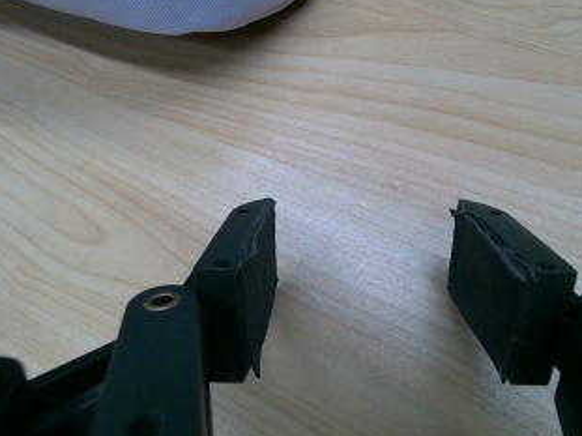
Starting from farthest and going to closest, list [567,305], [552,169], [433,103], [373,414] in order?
[433,103] > [552,169] > [373,414] > [567,305]

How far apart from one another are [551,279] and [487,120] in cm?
8.5

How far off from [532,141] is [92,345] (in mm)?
143

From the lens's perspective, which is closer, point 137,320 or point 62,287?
point 137,320

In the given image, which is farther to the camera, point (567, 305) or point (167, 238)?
point (167, 238)

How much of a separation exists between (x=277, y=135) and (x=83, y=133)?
2.84 inches

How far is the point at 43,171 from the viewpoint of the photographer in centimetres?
14.8

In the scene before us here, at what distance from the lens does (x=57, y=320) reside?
118mm

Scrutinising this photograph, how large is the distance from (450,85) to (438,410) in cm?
10.8

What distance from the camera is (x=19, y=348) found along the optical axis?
11.5 centimetres

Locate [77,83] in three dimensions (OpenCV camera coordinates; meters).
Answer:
(-0.084, -0.054, 0.171)

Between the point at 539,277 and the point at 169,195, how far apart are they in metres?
0.108

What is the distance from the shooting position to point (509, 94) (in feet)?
0.443

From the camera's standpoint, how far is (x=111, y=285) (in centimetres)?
12.1

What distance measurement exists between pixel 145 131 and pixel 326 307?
93 millimetres

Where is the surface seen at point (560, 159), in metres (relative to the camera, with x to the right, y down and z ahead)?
(0.084, -0.018, 0.119)

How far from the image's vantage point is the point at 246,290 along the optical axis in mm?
71

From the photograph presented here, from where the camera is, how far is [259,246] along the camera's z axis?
0.081m

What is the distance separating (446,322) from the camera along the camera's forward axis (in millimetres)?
100

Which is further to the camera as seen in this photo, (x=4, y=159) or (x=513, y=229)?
(x=4, y=159)

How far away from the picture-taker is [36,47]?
0.188 m

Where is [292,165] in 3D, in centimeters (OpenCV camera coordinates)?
(0.1, -1.7, 13.3)

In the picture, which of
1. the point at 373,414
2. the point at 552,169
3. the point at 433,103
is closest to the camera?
the point at 373,414
